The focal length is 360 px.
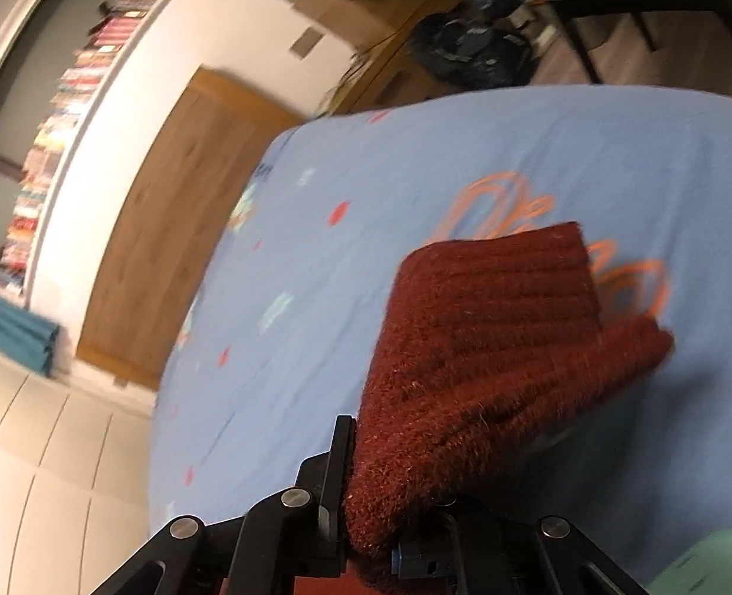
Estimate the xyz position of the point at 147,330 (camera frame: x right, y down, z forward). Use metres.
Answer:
(-1.084, 0.141, 1.556)

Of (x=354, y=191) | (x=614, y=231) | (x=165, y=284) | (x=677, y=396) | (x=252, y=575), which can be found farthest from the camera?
(x=165, y=284)

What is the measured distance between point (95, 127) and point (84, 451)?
155.9cm

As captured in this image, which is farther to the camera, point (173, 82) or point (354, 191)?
point (173, 82)

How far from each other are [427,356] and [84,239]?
1.86 metres

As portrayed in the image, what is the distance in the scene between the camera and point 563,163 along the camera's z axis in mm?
231

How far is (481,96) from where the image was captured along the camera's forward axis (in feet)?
1.22

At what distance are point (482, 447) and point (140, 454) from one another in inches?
81.60

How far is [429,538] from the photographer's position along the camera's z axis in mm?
65

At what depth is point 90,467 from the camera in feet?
4.08

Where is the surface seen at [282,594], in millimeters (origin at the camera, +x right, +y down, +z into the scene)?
(-15, 50, 45)

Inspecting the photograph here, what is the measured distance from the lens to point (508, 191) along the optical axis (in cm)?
26.7

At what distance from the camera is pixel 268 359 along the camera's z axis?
19.29 inches

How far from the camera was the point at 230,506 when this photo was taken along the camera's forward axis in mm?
403

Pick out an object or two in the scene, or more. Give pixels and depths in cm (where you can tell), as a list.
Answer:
- ribbed cuff (485, 352): 10.9 cm
- wooden headboard (173, 210): 140.6 cm
- bookshelf (61, 121)

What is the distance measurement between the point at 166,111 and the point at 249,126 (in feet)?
1.32

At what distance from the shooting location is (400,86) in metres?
1.30

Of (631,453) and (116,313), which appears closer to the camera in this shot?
(631,453)
